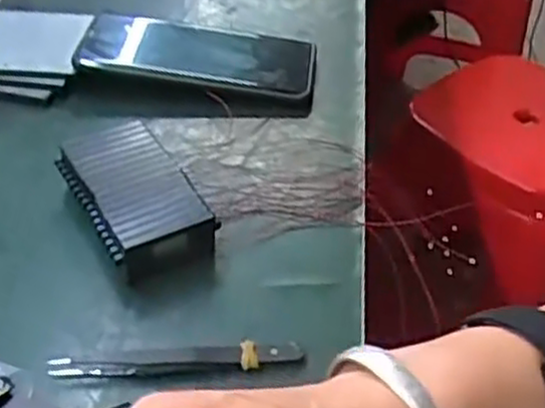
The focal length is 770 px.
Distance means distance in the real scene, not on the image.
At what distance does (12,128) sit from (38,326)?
0.554 ft

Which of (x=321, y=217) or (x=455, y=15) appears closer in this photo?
(x=321, y=217)

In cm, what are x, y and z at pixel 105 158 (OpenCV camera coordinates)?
(-9.4, -2.5, 43.3)

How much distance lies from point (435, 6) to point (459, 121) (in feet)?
1.92

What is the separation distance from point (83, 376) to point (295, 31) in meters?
0.34

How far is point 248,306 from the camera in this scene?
0.39 meters

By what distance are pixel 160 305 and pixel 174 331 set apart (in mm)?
21

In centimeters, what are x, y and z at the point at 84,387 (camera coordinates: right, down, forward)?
(-8.6, 8.4, 35.2)

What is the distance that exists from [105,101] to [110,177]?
0.385 ft

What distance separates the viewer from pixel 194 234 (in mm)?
401

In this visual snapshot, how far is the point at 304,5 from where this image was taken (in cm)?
63.1

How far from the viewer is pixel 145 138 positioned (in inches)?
17.81

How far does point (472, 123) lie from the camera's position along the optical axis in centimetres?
104.1

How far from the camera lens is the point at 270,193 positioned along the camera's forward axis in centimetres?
45.0

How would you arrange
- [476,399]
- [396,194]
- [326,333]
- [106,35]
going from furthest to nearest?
1. [396,194]
2. [106,35]
3. [326,333]
4. [476,399]

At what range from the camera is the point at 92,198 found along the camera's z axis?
0.41m

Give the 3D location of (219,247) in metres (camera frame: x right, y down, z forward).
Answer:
(-0.029, 0.024, 0.421)

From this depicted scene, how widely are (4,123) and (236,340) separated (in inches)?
9.33

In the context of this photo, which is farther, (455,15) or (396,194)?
(455,15)

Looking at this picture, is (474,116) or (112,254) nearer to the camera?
(112,254)

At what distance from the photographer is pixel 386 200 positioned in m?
0.97

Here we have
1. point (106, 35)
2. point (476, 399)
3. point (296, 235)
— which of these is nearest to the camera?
point (476, 399)

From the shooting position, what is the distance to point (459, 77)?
1.09 metres
